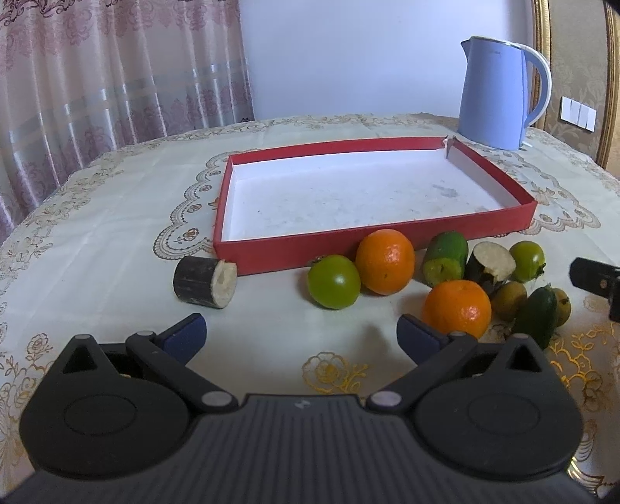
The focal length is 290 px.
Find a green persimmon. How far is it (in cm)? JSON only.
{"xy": [334, 282], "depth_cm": 17.5}
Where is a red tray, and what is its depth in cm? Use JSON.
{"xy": [310, 250], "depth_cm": 20.6}
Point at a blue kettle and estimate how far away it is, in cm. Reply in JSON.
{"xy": [500, 92], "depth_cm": 39.7}
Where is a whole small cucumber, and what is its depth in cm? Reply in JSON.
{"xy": [536, 317], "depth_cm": 12.6}
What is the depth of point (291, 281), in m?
0.210
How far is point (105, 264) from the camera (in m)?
0.241
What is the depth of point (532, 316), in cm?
12.9
